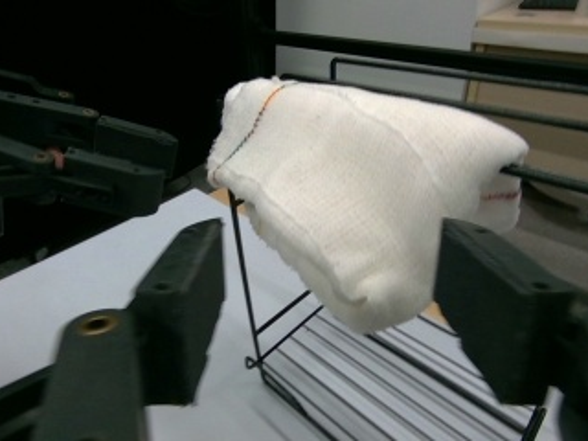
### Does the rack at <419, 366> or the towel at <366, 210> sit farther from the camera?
My answer is the rack.

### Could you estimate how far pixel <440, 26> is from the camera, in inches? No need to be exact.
Estimated at 48 inches.

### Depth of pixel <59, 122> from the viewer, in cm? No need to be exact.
It's roughly 20 centimetres from the lens.

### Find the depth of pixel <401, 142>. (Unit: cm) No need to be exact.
About 14 centimetres from the camera.

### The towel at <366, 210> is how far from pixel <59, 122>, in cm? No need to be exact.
17 centimetres

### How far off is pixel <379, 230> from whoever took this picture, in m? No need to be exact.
Somewhere near 0.14 metres.

